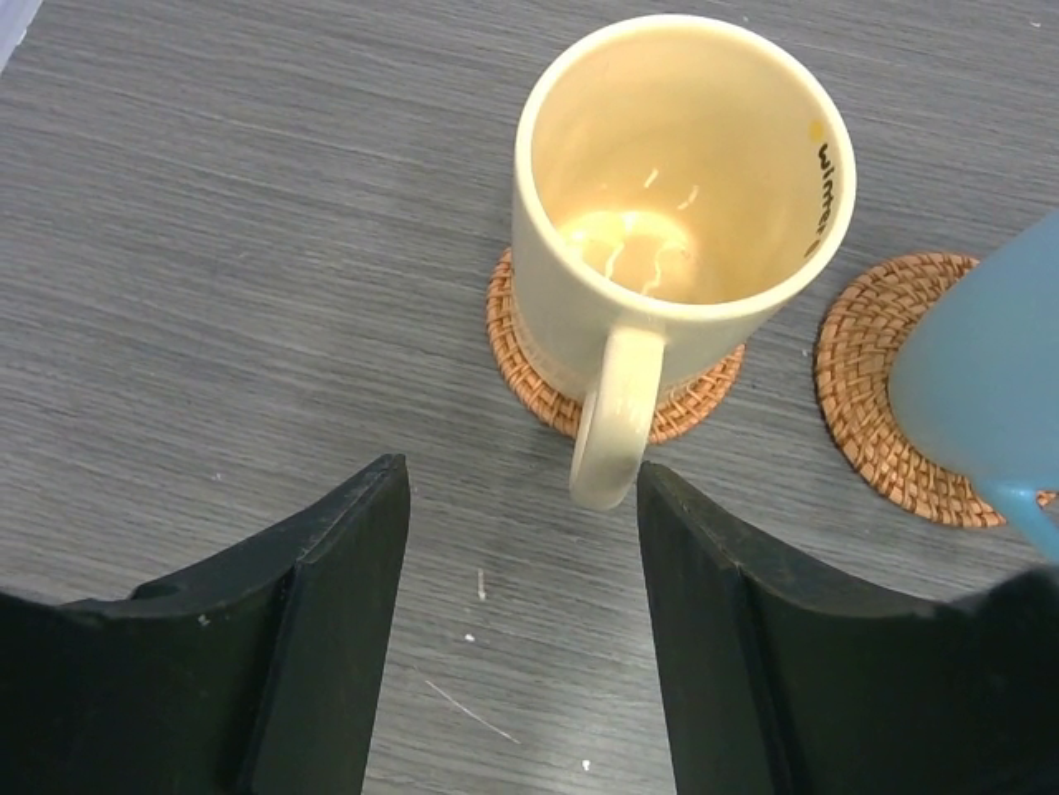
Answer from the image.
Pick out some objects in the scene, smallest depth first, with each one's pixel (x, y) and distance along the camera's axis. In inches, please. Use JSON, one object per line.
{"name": "blue mug", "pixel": [973, 388], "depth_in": 7.3}
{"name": "cream mug", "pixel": [679, 179], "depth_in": 8.0}
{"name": "round woven coaster", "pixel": [687, 408], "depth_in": 9.2}
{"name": "round woven coaster", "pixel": [861, 335], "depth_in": 9.7}

